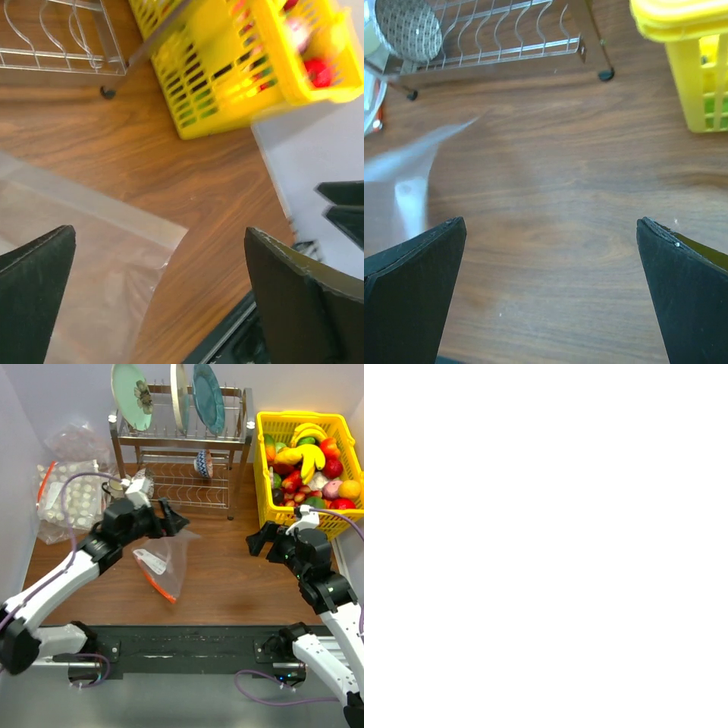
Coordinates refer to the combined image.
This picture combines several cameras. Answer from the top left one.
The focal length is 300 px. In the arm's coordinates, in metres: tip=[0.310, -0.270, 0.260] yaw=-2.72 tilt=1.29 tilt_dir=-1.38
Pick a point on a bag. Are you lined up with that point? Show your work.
Bag: pixel (42, 227)
Going straight down, the gripper lands at: (30, 268)
Error right in the picture ≈ 0.006 m
Error up in the picture ≈ 0.047 m
Picture right, in the arm's axes = (cos(yaw), sin(yaw)) = (cos(-2.72), sin(-2.72)) = (-0.912, -0.409)
Picture up, in the arm's axes = (-sin(yaw), cos(yaw)) = (0.409, -0.912)
Move = error right × picture right + error up × picture up = 0.006 × (-0.912, -0.409) + 0.047 × (0.409, -0.912) = (0.014, -0.045) m
Target = tip + move = (0.310, -0.270) + (0.014, -0.045) = (0.324, -0.315) m
Distance to move = √(0.014² + (-0.045)²) = 0.047 m
Lined up (within 0.02 m)? 0.047 ≥ 0.02, so no
